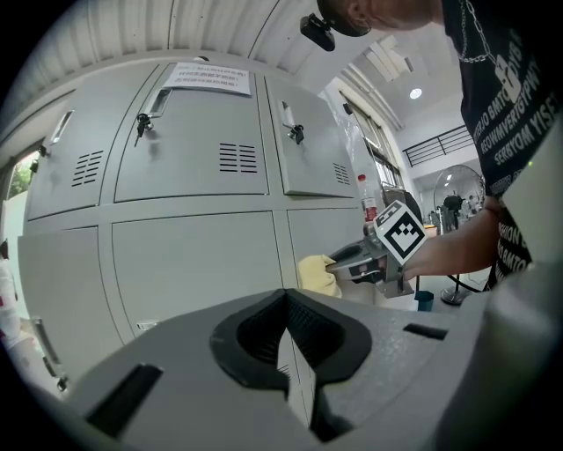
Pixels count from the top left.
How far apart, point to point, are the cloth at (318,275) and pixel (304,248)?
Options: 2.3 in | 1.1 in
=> 2.3 in
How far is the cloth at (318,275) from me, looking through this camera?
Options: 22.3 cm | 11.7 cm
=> 22.3 cm
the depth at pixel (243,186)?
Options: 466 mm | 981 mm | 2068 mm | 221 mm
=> 221 mm
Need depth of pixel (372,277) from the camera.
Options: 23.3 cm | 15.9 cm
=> 23.3 cm
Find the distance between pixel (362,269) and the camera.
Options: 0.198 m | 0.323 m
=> 0.198 m
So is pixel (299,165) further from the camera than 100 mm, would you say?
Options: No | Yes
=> Yes
